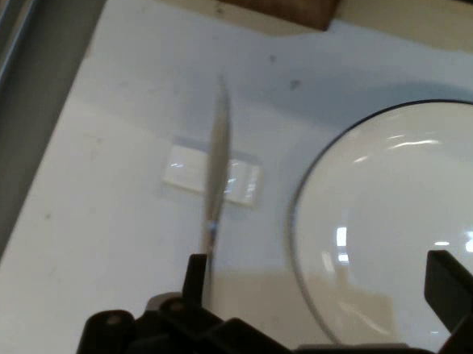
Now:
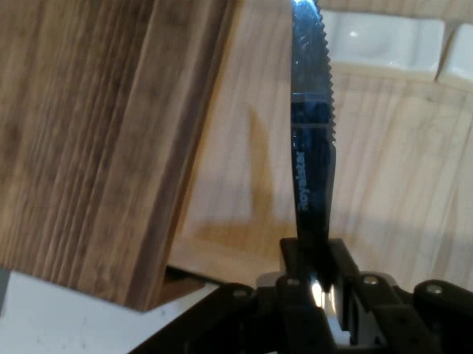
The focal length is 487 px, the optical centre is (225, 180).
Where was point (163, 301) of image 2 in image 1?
out of view
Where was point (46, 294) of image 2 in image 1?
[141, 34]
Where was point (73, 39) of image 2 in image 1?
out of view
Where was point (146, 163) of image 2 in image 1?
out of view
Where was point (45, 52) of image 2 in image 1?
out of view
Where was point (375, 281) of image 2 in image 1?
on the gripper
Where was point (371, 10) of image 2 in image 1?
out of view
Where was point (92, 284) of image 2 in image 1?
out of view
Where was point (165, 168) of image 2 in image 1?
out of view
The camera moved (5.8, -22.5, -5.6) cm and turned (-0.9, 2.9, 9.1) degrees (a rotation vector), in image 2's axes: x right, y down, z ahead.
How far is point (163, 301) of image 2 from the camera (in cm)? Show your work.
Match in image 1: out of view, so can't triangulate
Depth ≈ 33.2 cm
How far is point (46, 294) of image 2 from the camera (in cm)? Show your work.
Match in image 1: (141, 34)
Lens distortion: small
Without the rotation = (141, 34) rotated by (0.9, -2.9, -9.1) degrees = (92, 41)
Disparity in y = 41 - 294 = -253 px
Pixels from centre = 41 - 180 = -139 px
Depth = (focal length · move down - pixels from centre · move ahead) / disparity = (487 · (-22.5) - (-139) · (-5.6)) / (-253) = (-10957.5 - 778.4) / (-253) = -11735.9 / (-253) = 46.4 cm
